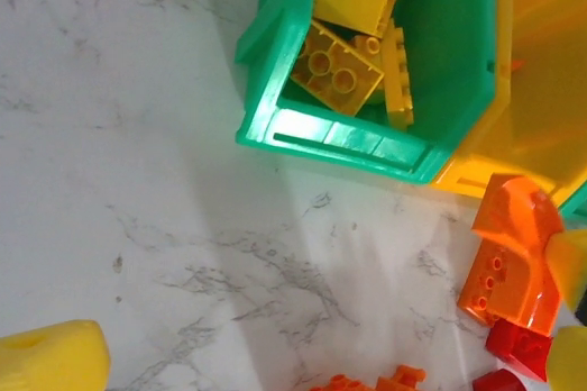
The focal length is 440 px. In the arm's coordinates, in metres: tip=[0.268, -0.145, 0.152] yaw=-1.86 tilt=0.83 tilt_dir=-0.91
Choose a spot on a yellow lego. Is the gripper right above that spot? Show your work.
Yellow lego: pixel (340, 76)
Spot straight below the gripper: (174, 299)
Offset right in the picture ≈ 0.074 m
Offset up in the picture ≈ 0.119 m
Picture right, in the arm's axes = (cos(yaw), sin(yaw)) = (cos(-1.86), sin(-1.86)) = (-0.285, -0.958)
Picture up, in the arm's axes = (-sin(yaw), cos(yaw)) = (0.958, -0.285)
Move = offset right × picture right + offset up × picture up = 0.074 × (-0.285, -0.958) + 0.119 × (0.958, -0.285) = (0.093, -0.105) m
Goal = tip + move = (0.268, -0.145) + (0.093, -0.105) = (0.361, -0.250) m
Length of the move = √(0.093² + (-0.105)²) = 0.140 m
Lined up (within 0.02 m)? 0.140 ≥ 0.02, so no
